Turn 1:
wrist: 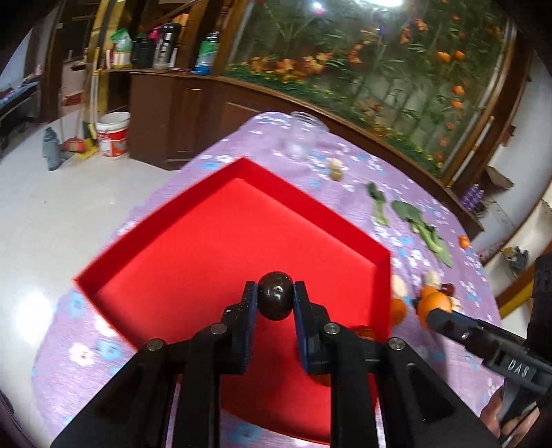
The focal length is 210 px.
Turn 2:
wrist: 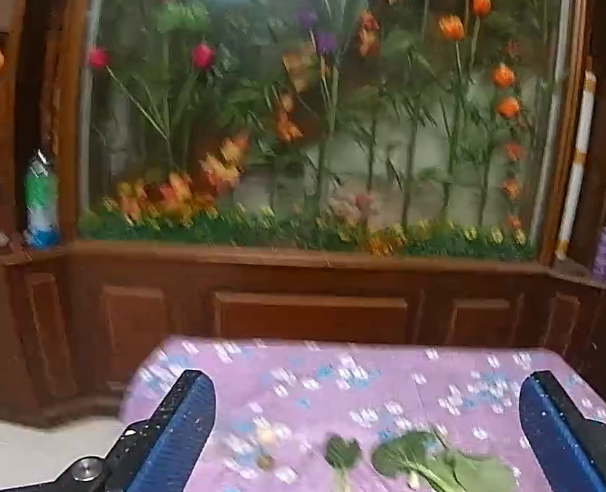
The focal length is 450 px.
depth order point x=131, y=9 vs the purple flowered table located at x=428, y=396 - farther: point x=131, y=9
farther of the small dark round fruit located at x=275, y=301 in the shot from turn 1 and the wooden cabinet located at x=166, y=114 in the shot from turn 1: the wooden cabinet
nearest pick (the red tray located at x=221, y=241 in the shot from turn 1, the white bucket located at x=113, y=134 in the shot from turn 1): the red tray
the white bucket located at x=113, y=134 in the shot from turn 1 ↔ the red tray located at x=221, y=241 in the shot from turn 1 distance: 169.2 centimeters
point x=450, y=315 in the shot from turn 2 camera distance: 157.7 centimeters
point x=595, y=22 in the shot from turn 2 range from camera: 143.9 centimeters
